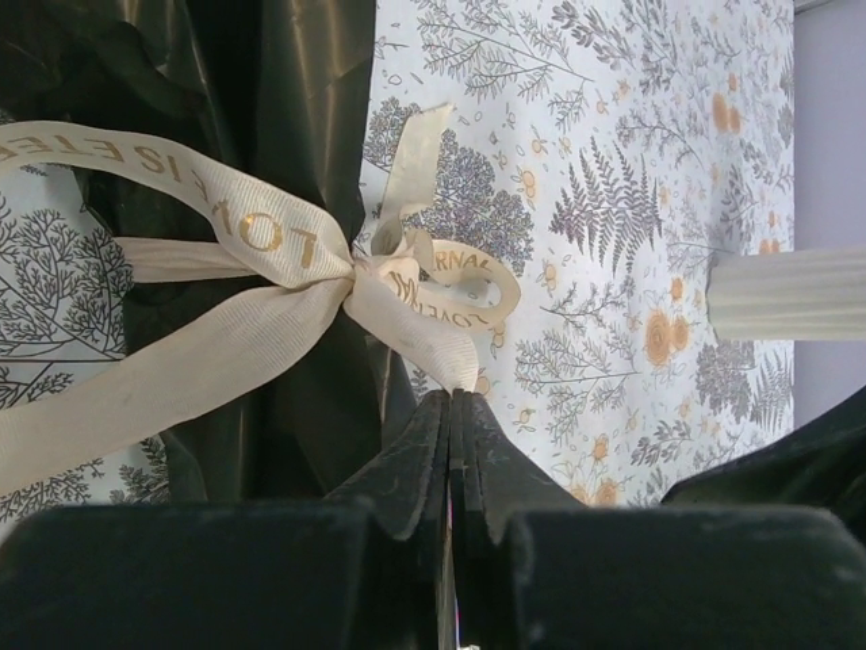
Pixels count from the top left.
**Would moving the wrapping paper at x=617, y=155 left or right bring it to the horizontal centre of the image?**
Left

**Would the gripper's fingertips stop short of the wrapping paper at x=617, y=155 on a forward move of 700 millimeters? Answer yes or no.**
No

